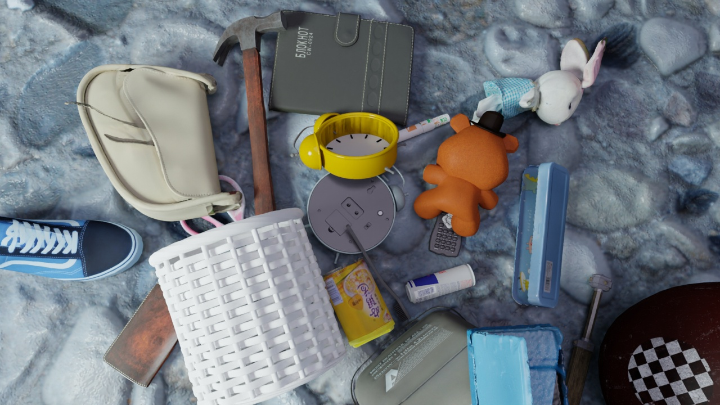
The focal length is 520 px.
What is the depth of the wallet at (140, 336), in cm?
69.9
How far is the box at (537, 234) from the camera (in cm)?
75.3
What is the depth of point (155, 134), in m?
0.62
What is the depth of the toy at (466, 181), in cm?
71.8
